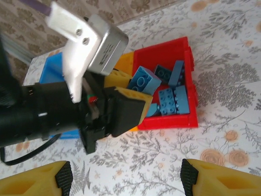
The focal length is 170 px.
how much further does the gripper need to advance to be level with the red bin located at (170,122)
roughly 210 millimeters
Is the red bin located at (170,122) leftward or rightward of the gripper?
right
